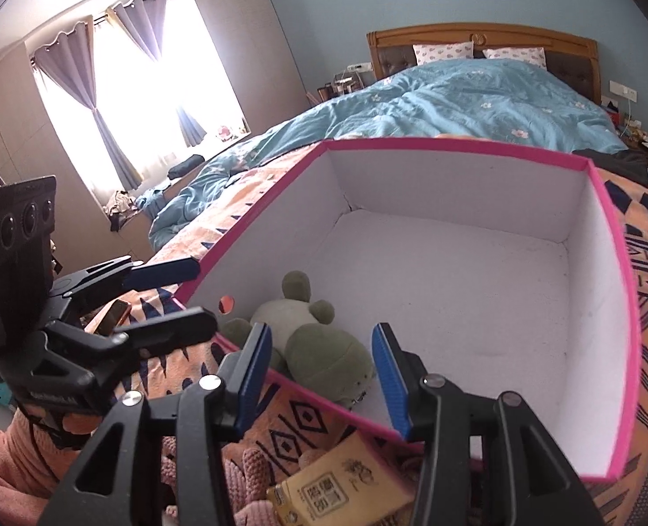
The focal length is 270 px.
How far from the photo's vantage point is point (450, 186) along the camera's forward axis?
0.819 ft

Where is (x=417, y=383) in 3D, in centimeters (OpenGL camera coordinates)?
(2.9, -3.8, -7.6)

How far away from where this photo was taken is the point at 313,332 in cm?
18.5

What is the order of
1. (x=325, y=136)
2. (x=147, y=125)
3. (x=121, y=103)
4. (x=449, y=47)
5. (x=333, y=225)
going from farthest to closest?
(x=147, y=125) → (x=121, y=103) → (x=449, y=47) → (x=325, y=136) → (x=333, y=225)

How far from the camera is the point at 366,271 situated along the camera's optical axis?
0.279 m

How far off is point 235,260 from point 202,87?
8.137ft

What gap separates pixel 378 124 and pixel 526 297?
81.1 centimetres

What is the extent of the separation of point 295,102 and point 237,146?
1.688 meters

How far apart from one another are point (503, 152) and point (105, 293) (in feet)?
1.106

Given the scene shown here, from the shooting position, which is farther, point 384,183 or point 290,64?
point 290,64

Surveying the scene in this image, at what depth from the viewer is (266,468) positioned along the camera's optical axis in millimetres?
157

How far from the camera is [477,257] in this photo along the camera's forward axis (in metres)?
0.241

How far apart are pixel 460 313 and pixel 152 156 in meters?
2.511

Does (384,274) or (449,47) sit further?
(449,47)

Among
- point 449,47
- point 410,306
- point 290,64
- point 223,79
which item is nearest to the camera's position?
point 410,306

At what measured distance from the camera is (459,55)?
3.922 feet

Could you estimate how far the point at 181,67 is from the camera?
1667mm

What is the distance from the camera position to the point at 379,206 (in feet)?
1.080

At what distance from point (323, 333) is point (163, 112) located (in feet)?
8.211

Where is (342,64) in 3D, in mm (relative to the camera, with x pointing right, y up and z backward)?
(177, 1815, -2002)

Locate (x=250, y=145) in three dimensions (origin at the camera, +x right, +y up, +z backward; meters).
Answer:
(-0.330, 0.530, -1.112)

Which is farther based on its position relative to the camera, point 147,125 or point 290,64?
point 290,64

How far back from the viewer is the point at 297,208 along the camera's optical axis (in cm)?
28.6
